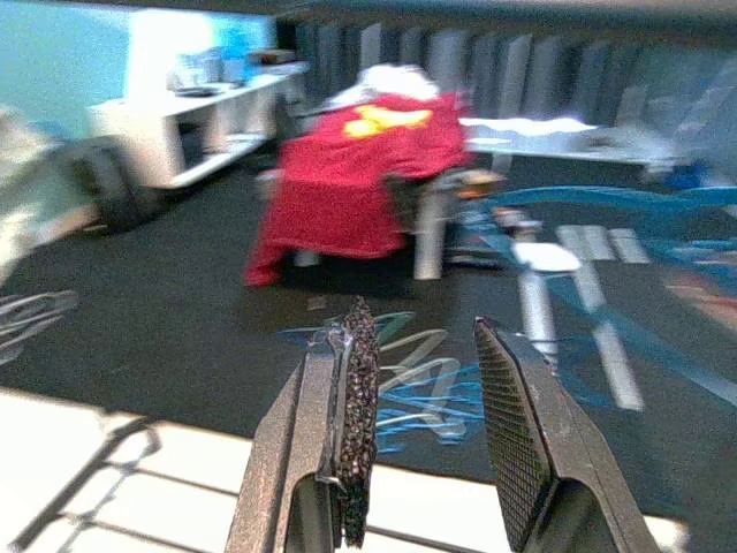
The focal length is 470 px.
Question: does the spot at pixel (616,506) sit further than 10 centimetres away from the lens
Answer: no

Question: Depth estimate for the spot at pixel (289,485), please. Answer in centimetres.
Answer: approx. 6.7 centimetres

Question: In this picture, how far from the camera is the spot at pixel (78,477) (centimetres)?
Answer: approx. 80.8 centimetres

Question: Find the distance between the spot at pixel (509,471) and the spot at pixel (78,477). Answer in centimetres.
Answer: approx. 95.4 centimetres

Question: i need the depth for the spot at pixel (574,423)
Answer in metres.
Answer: approx. 0.076 metres

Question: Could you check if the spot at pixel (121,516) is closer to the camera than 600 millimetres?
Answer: no

